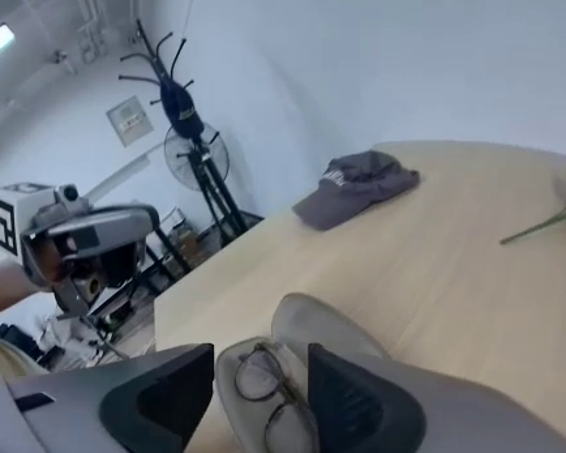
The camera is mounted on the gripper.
depth reading for the spot at pixel (125, 212)	14.3 cm
depth reading for the spot at pixel (172, 114)	78.6 cm
depth reading for the spot at pixel (222, 200)	120.5 cm
depth reading for the spot at pixel (391, 142)	80.4 cm
depth reading for the spot at pixel (420, 338)	17.9 cm
